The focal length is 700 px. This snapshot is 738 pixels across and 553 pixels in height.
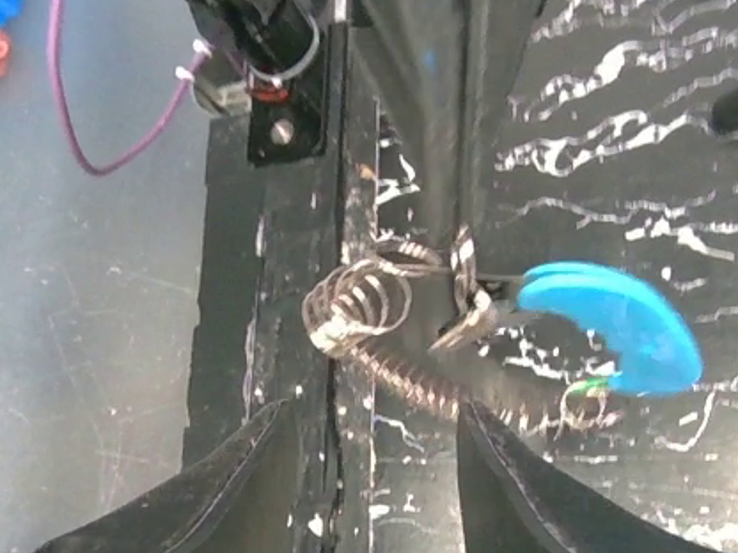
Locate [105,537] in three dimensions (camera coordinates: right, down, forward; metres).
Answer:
(-0.029, 0.029, 0.075)

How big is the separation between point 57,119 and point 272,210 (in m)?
0.291

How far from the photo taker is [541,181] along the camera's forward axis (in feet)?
1.585

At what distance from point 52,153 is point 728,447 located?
0.639 metres

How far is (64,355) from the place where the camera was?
60.3cm

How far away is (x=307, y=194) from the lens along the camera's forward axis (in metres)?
0.560

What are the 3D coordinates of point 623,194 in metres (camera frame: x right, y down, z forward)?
(0.167, -0.054, 0.458)

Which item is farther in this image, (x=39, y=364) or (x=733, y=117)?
(x=39, y=364)

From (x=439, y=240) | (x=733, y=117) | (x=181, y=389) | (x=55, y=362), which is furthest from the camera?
(x=55, y=362)

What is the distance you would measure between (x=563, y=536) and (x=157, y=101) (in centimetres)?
65.1

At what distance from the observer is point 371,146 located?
0.551m

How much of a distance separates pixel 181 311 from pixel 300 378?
12.7cm

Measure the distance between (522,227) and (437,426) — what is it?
0.147 m

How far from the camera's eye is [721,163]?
1.442 ft

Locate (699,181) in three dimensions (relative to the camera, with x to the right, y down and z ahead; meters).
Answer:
(0.210, -0.060, 0.441)

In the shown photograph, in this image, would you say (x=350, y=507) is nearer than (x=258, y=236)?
Yes

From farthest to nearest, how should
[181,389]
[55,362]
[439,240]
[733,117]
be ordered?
[55,362], [181,389], [733,117], [439,240]

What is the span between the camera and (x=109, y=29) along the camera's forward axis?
721 millimetres

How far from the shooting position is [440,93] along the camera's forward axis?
0.567 feet

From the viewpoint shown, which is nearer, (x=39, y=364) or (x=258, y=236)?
(x=258, y=236)

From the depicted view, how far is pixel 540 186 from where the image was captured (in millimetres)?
482

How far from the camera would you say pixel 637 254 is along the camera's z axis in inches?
17.35

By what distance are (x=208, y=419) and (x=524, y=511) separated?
468 millimetres
